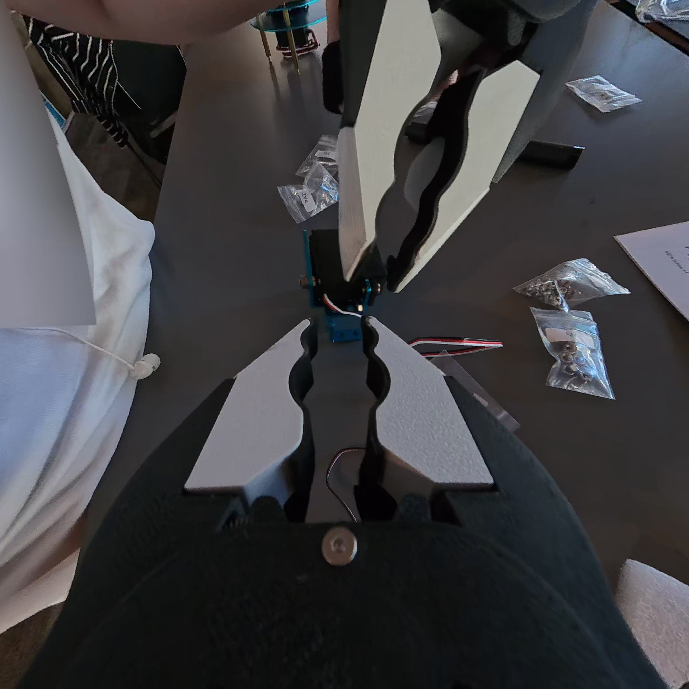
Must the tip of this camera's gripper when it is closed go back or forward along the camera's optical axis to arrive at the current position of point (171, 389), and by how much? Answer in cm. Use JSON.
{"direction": "forward", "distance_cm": 5.6}

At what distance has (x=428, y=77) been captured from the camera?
107mm

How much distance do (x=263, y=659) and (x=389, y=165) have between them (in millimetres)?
143

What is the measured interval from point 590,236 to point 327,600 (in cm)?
28.9

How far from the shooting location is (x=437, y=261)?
0.755 ft

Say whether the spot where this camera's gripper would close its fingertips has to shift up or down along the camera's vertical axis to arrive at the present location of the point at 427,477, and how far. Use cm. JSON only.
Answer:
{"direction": "down", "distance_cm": 4.3}

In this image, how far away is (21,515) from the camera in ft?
0.501

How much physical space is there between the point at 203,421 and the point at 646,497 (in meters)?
0.214

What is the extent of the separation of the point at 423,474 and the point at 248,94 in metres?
0.508

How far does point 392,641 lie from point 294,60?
54.5cm

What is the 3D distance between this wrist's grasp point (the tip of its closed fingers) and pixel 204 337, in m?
0.130

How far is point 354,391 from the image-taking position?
0.630 ft

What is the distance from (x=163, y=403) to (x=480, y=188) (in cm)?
23.3

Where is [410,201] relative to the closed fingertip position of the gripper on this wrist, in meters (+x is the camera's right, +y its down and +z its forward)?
(0.040, -0.071, 0.017)

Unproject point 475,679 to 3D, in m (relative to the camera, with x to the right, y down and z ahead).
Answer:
(0.017, 0.043, 0.037)

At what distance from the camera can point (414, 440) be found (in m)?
0.074

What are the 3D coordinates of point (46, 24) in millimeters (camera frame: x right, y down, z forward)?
(-1199, -1286, 1163)

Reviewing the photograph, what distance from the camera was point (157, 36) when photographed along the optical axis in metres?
0.240

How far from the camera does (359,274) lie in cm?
15.8

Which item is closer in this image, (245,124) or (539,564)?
(539,564)

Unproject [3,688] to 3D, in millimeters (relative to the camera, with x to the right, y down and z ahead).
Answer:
(-871, 878, 739)

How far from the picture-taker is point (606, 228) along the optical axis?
0.736 feet

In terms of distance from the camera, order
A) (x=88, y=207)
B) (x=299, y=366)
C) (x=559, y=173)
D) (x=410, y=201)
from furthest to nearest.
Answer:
(x=559, y=173) → (x=88, y=207) → (x=410, y=201) → (x=299, y=366)

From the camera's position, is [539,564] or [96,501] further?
[96,501]

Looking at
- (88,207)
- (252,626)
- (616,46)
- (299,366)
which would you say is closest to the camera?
(252,626)

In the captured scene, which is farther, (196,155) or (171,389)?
(196,155)

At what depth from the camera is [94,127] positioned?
8.272 ft
